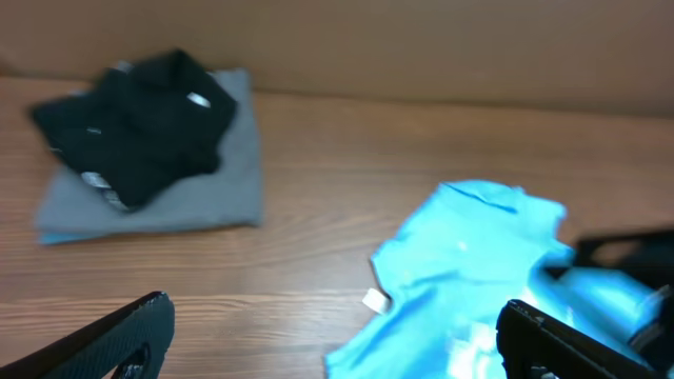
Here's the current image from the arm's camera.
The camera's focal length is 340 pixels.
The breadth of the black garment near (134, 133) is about 0.222 m.
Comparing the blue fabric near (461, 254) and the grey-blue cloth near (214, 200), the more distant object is the blue fabric.
